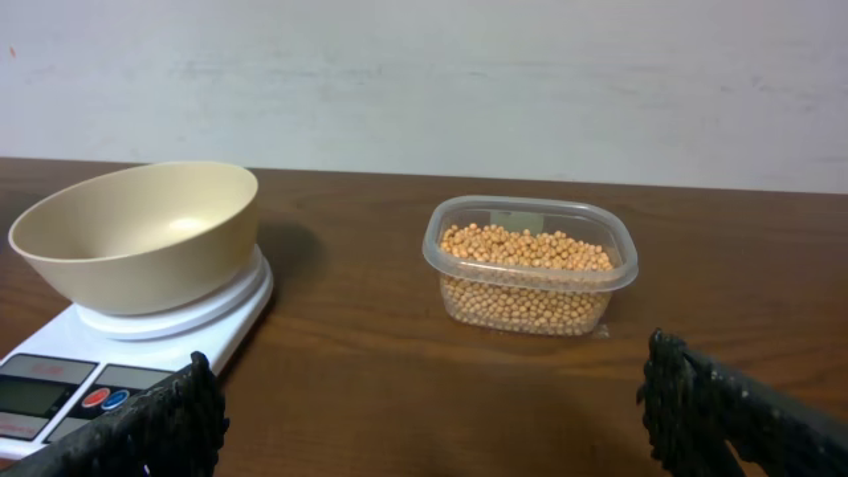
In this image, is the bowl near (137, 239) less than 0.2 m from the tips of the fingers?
Nope

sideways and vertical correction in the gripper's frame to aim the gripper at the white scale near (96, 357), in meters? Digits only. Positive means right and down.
[-0.231, 0.132]

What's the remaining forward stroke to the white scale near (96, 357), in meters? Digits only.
0.165

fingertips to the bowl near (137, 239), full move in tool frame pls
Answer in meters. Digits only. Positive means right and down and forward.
[-0.260, 0.093, 0.279]

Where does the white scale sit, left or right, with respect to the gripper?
left

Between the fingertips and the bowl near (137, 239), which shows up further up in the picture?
The bowl near (137, 239)

